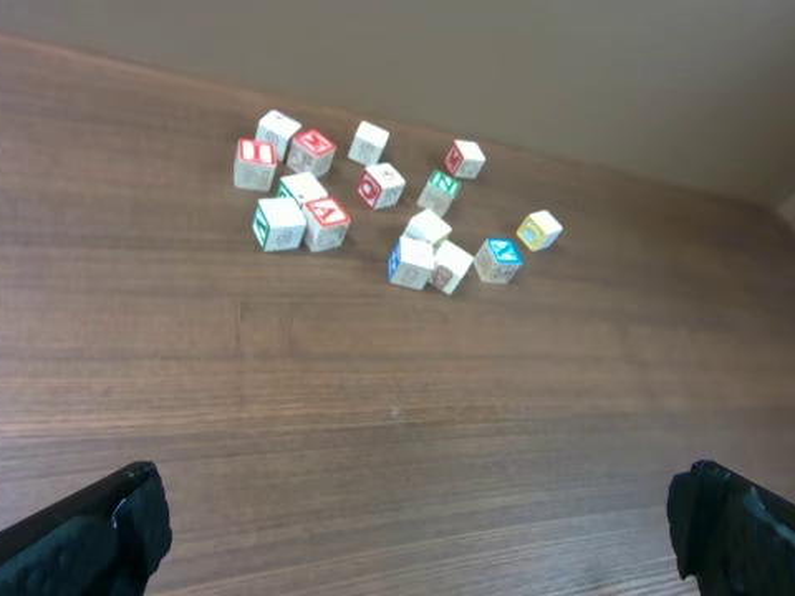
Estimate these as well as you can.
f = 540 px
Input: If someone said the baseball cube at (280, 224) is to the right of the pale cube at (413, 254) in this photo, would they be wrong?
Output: Yes
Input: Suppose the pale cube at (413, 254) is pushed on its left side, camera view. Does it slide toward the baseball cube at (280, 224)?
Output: No
